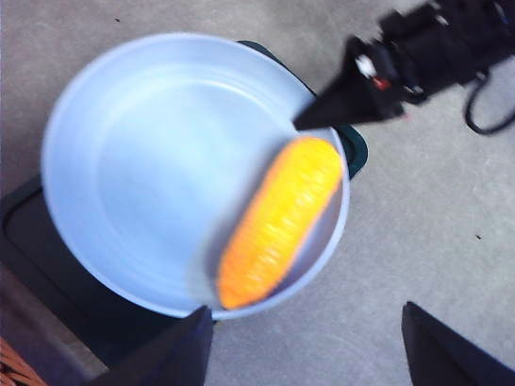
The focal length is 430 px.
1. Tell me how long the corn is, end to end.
12.9 cm
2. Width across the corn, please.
4.6 cm
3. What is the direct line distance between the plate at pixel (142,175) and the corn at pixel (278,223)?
10.3 cm
